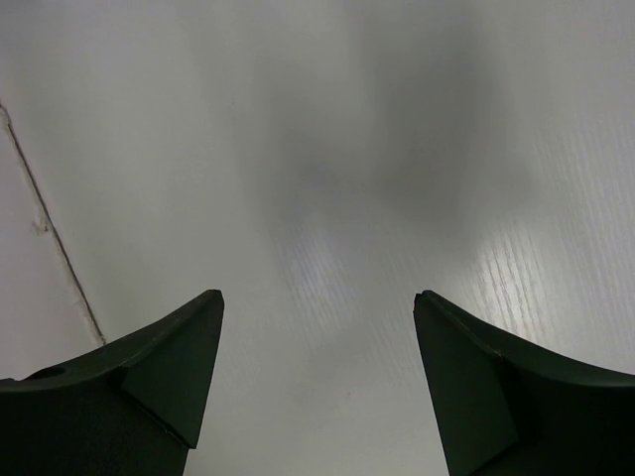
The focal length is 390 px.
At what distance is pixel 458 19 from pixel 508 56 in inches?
1.26

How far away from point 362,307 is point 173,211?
0.150 metres

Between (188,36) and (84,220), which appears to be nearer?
(188,36)

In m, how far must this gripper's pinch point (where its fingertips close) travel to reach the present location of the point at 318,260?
0.103

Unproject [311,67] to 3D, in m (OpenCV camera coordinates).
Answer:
(-0.008, -0.103, 0.228)

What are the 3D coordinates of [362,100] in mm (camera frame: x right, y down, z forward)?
(22, -81, 223)

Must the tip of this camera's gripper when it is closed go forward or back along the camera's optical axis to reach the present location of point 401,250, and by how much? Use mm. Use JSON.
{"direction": "forward", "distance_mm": 85}

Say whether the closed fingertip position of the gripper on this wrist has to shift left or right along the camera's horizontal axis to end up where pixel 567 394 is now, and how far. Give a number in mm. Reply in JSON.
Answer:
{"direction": "right", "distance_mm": 40}

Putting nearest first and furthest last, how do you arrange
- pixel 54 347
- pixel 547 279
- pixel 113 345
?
pixel 113 345 < pixel 547 279 < pixel 54 347

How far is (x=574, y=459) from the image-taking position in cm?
6.1

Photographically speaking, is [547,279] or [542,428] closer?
[542,428]

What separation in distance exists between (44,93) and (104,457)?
321mm

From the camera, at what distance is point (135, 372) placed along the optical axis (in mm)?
80

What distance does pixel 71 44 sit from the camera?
10.87 inches

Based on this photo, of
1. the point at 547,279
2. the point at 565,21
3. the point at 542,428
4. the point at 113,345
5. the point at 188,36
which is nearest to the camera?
the point at 542,428

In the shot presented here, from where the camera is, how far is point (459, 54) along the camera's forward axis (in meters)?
0.203

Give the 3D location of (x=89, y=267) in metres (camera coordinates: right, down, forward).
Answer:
(-0.191, 0.020, 0.314)

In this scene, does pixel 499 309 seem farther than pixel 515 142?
Yes

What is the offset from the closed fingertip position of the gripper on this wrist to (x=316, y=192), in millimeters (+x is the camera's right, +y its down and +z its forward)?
(-3, -53, 94)

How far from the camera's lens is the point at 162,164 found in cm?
27.3

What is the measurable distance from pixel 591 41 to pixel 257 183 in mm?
194

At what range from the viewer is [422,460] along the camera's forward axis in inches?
10.25

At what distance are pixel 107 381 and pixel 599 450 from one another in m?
0.081

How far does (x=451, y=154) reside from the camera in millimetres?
215

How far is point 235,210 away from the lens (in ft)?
0.861

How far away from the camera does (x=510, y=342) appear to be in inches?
3.68

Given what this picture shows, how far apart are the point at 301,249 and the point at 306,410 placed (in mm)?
119
